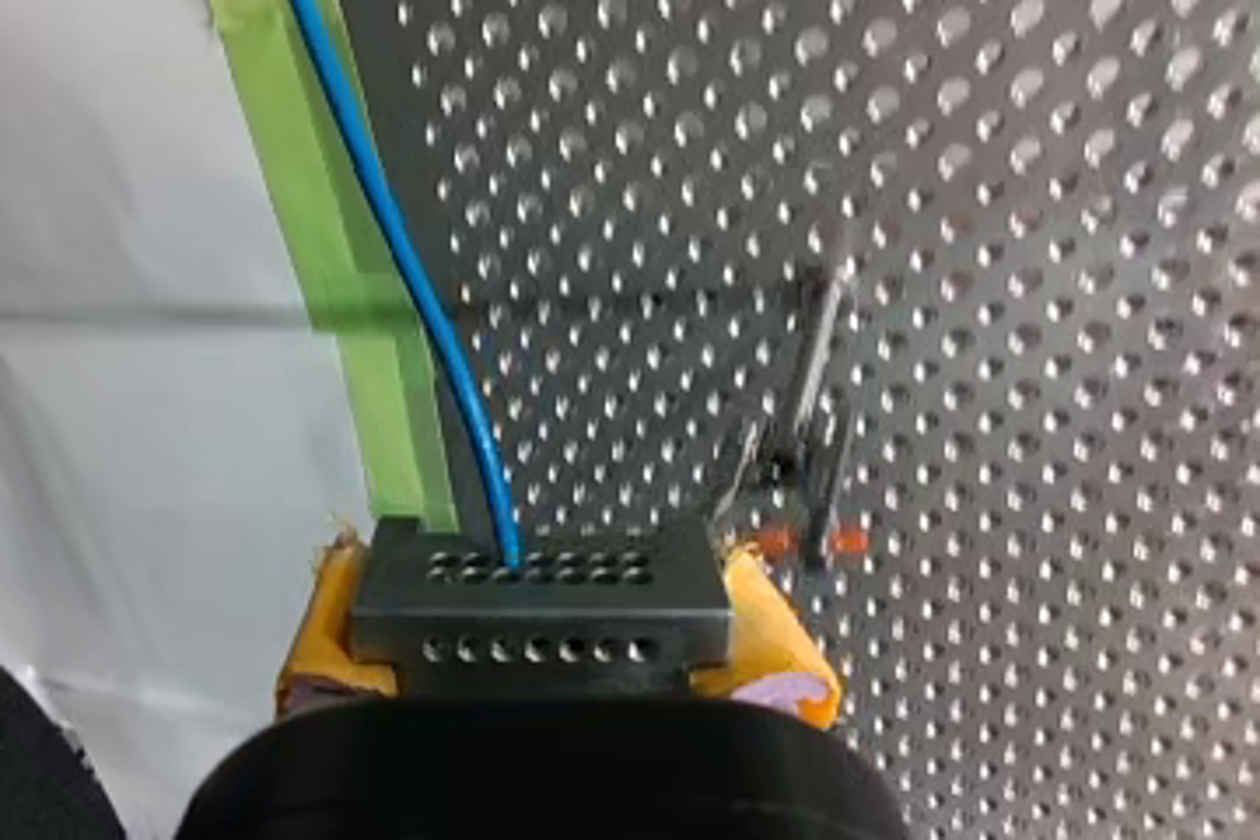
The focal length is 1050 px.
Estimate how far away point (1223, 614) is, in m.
0.364
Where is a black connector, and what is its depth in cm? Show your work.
Pixel: (540, 582)
Edges: (355, 607), (729, 607)
Span in the image = 729 − 355 = 374 px
Real span ≈ 4.0 cm
Depth = focal length × real span ÷ span in the image = 1050 × 4.0 ÷ 374 = 11.2 cm
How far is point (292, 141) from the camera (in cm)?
39.2
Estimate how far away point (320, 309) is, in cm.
42.5
